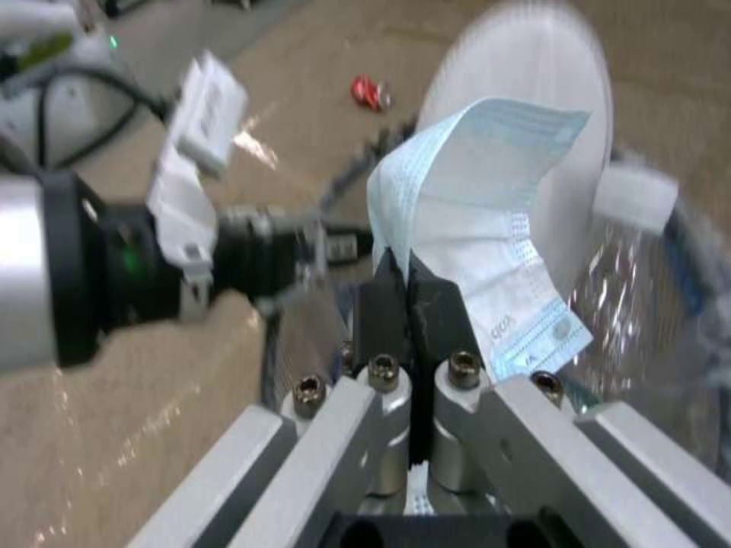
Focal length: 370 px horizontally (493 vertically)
**Question:** Which object, the point at [326, 33] or the point at [138, 466], has more distance to the camera?
**Answer:** point at [326, 33]

**Question:** What is the depth value of the point at [110, 385]? In mm, please. Just the number.
**Answer:** 821

**Question:** Measure how far the point at [20, 512] and the point at [326, 33] are from each other. In mm, please. Just the number.
**Answer:** 1445

**Question:** what depth is the point at [203, 26] at
In mm, please. Just the number.
**Answer:** 2089

**Question:** Judge whether the point at [48, 506] lies more than 1000 millimeters away from the camera.
**Answer:** no

**Question:** Which sits closer to the camera, the point at [20, 512] or the point at [199, 22], in this frame?
**Answer:** point at [20, 512]

**Question:** Based on this photo, what's the distance between the point at [48, 506] and the point at [110, 385]? In mm, please. Just the number.
**Answer:** 192

